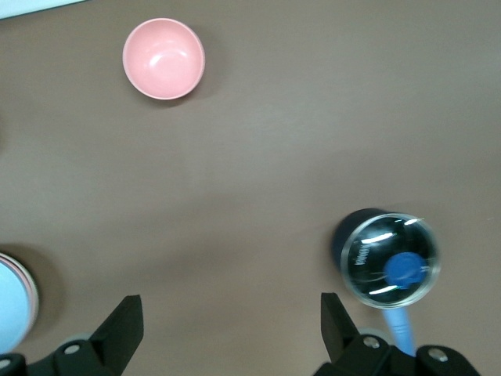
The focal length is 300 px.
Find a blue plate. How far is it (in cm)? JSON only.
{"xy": [12, 317], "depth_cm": 54.3}
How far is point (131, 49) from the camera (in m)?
0.529
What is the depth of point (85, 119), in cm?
56.7
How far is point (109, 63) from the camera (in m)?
0.560
